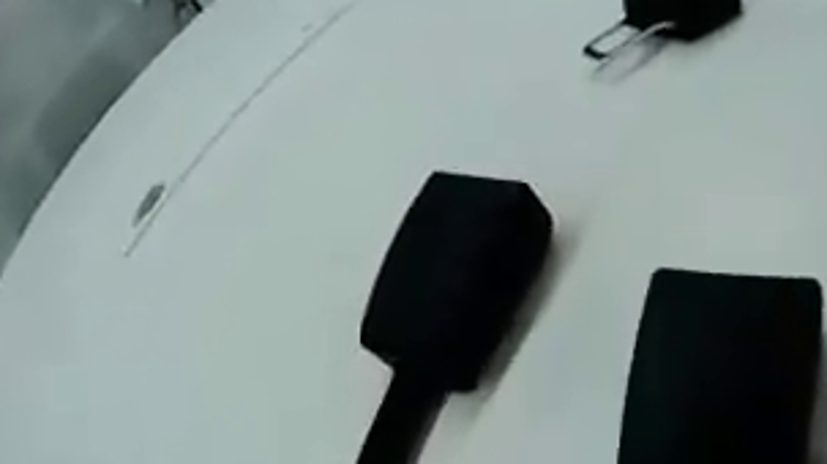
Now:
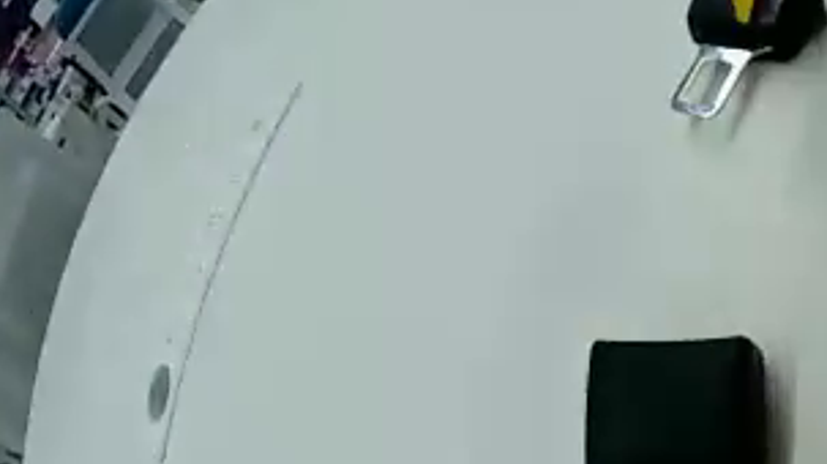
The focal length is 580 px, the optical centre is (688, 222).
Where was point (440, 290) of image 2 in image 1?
[379, 141]
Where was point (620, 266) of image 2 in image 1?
[502, 143]
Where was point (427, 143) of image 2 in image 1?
[419, 48]
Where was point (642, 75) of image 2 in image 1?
[584, 27]
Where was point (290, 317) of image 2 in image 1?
[272, 147]
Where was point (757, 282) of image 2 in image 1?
[587, 170]
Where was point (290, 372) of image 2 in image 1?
[254, 183]
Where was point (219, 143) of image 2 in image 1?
[276, 28]
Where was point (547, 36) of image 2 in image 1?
out of view
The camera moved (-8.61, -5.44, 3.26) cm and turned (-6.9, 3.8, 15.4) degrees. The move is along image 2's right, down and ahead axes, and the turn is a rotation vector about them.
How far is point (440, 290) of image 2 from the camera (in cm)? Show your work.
Same point in image 1: (379, 141)
Lens distortion: too large to triangulate
Depth ≈ 22.0 cm
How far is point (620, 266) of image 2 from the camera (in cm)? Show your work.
Same point in image 1: (502, 143)
Lens distortion: too large to triangulate
Depth ≈ 20.6 cm
